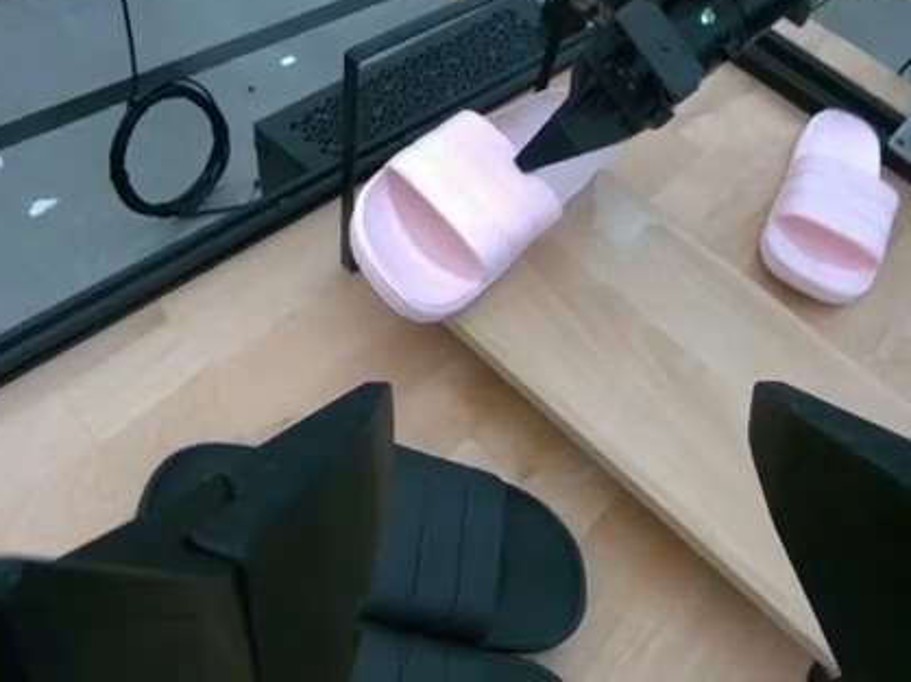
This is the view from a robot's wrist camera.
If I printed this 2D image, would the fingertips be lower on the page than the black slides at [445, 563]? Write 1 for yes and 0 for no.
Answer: 0
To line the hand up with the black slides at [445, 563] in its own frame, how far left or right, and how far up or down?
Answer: left: 4.6 cm, down: 19.1 cm
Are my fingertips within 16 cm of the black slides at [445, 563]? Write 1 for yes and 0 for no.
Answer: 0
